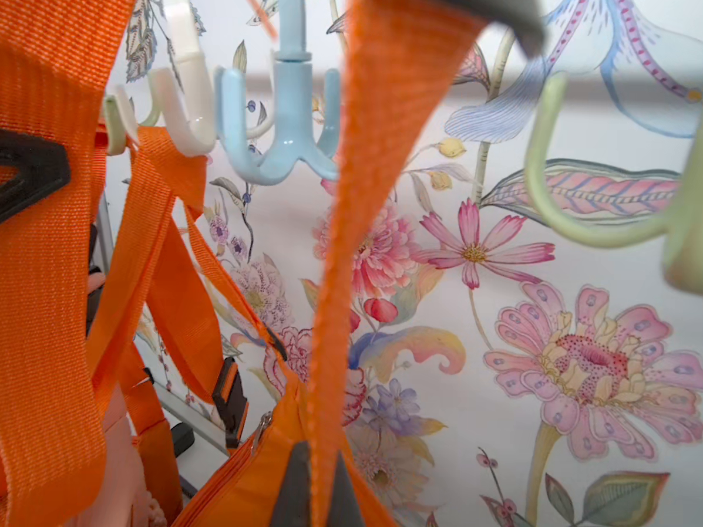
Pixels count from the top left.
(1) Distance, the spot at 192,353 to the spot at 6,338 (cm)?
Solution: 16.8
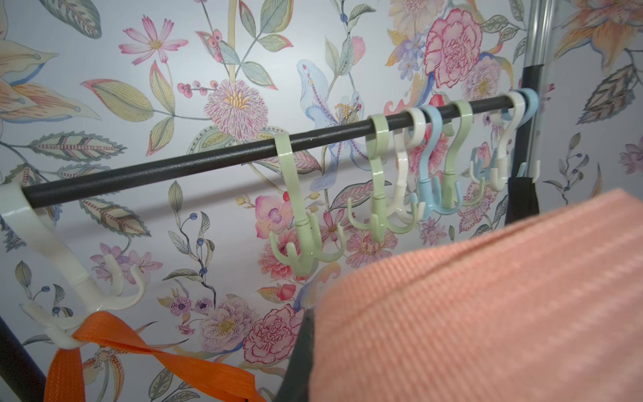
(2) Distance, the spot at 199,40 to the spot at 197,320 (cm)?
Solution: 46.8
